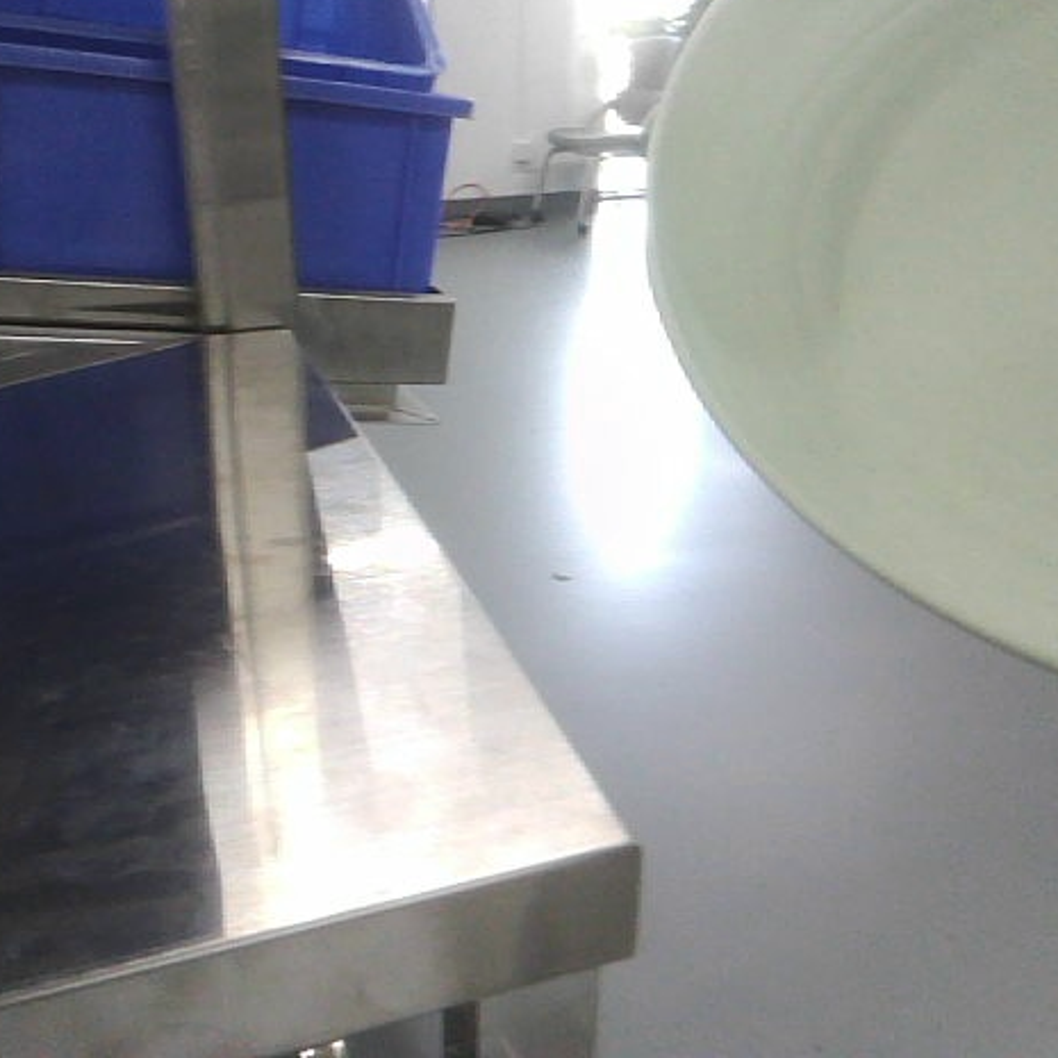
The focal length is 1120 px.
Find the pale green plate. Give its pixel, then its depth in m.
(897, 215), 0.241 m
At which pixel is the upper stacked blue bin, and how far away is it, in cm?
(328, 17), 109.8 cm
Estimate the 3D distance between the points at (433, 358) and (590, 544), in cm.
141.1
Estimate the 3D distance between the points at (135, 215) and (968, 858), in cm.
121.1
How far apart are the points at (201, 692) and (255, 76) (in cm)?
49.1
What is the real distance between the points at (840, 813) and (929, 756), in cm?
18.1
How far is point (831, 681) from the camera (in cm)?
176.0
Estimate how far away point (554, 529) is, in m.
2.344
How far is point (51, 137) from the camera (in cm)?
76.5
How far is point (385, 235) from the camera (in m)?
0.865
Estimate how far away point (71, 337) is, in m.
0.771
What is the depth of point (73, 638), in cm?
38.7
